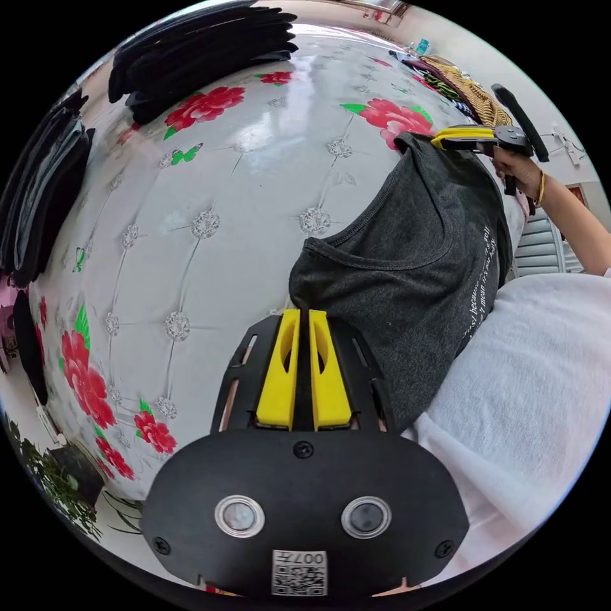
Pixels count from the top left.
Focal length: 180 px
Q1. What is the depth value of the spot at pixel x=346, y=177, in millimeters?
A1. 191 millimeters.

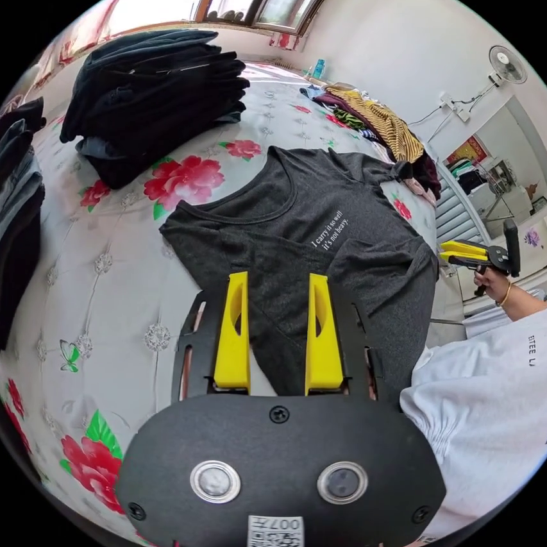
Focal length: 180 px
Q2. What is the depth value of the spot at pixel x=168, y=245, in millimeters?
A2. 244 millimeters.

